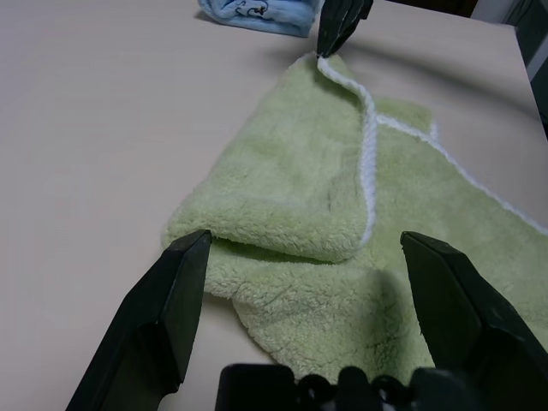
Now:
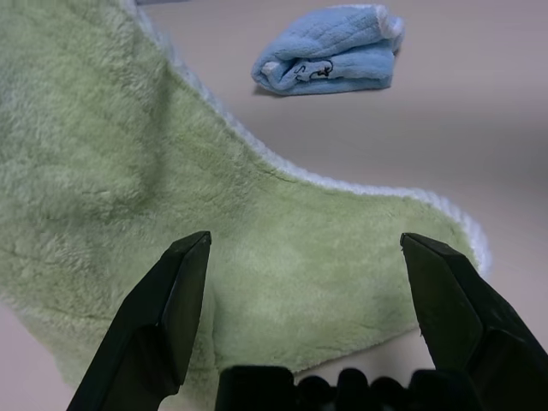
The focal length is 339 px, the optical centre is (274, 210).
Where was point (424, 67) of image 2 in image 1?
hidden
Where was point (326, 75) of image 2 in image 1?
[261, 14]
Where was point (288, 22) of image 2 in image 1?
out of view
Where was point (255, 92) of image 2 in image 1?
[196, 16]
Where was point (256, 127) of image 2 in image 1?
[197, 38]
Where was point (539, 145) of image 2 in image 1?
[404, 85]
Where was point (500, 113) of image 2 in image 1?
[382, 66]
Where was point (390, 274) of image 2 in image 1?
[314, 118]
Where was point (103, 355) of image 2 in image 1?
on the gripper
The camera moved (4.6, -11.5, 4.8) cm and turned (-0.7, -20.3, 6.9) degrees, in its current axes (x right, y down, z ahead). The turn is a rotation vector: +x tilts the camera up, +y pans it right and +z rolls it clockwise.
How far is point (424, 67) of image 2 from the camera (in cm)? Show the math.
Match in image 1: hidden, so can't triangulate
Depth by eye ≈ 35.6 cm
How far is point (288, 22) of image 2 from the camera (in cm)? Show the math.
Match in image 1: out of view, so can't triangulate
Depth by eye ≈ 55.6 cm
